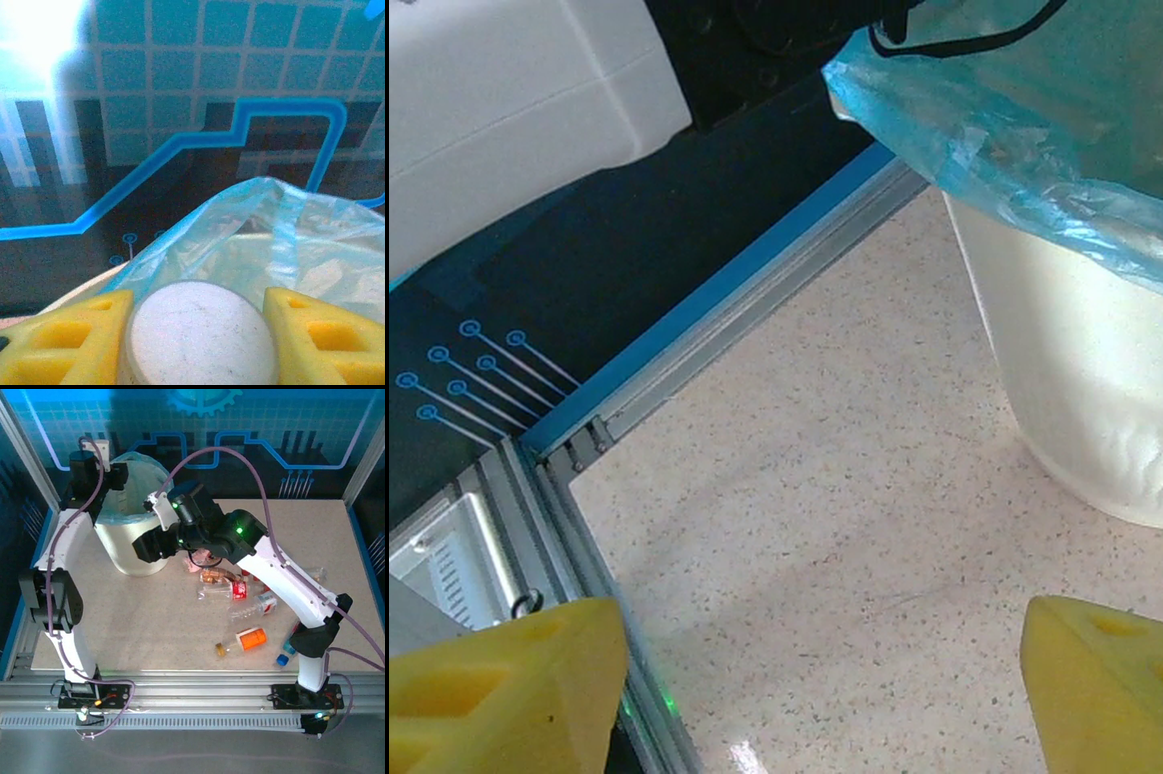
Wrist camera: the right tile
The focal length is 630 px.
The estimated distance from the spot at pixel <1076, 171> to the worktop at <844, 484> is 35.8 centimetres.
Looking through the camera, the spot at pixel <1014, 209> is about 19.3 centimetres away.
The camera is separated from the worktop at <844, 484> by 51.1 centimetres.
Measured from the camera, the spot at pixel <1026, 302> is 25.2 centimetres away.
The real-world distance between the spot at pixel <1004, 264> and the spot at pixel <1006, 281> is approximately 1.5 centimetres.
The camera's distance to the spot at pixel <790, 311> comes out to 61.9 centimetres.
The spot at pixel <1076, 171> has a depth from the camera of 18.5 centimetres.
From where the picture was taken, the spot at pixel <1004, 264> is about 24.2 centimetres away.
